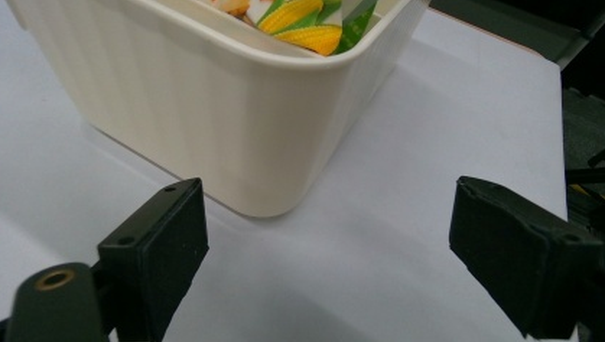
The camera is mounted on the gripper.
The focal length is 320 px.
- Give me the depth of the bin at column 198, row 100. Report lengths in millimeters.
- 95 millimeters or so.
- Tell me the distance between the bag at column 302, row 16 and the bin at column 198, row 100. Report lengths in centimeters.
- Around 5.9 centimeters.
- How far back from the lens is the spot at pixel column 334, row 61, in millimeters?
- Roughly 76 millimeters from the viewpoint.
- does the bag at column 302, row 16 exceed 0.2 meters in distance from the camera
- no
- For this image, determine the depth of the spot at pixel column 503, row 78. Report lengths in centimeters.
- Around 30.0 centimeters.
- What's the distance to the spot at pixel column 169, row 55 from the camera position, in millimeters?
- Maybe 87 millimeters.
